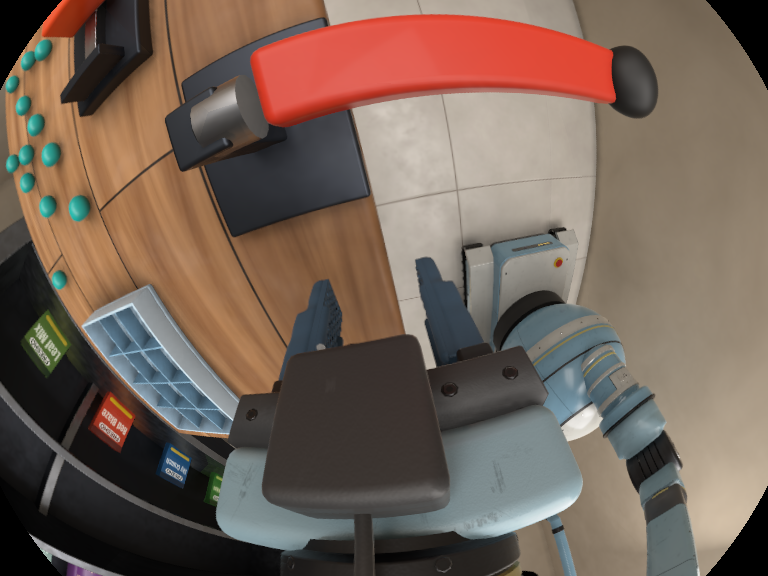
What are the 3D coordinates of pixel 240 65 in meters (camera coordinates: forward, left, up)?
(0.095, 0.083, 0.129)

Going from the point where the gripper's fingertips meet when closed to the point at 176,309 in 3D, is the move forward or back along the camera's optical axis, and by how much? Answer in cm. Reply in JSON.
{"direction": "forward", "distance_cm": 3.9}

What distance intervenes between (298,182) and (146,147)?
0.449 ft

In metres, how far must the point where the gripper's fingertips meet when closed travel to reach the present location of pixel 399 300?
1.02

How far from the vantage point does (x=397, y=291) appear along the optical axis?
1.15 m

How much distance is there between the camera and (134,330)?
0.18 m

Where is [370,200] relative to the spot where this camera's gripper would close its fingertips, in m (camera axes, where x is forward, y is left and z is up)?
(0.007, 0.004, 0.058)

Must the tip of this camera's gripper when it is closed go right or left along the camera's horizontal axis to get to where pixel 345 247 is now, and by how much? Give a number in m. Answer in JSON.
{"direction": "left", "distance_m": 0.022}

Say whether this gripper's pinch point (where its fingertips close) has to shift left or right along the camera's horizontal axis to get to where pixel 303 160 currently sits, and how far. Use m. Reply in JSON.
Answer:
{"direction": "left", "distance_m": 0.042}

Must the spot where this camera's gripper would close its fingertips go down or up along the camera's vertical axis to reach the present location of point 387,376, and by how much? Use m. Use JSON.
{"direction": "down", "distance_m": 0.017}

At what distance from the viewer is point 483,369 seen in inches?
2.64

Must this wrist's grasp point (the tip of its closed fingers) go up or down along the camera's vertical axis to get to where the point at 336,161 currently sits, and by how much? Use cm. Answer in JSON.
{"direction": "up", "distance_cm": 7.2}

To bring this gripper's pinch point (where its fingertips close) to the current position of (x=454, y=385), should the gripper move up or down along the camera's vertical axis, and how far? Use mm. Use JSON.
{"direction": "down", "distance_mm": 26}

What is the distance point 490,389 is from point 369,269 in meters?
0.14

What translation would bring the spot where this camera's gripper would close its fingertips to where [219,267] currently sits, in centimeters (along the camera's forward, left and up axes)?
(2.0, 12.6, 1.6)

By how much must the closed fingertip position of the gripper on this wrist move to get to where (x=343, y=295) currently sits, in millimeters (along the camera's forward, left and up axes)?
(43, 27, -6)

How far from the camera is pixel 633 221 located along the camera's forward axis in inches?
28.11

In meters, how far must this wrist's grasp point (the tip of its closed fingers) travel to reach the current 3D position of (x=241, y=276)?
0.11

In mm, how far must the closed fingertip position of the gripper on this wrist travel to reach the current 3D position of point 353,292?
46

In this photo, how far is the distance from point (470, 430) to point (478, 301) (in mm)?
1049
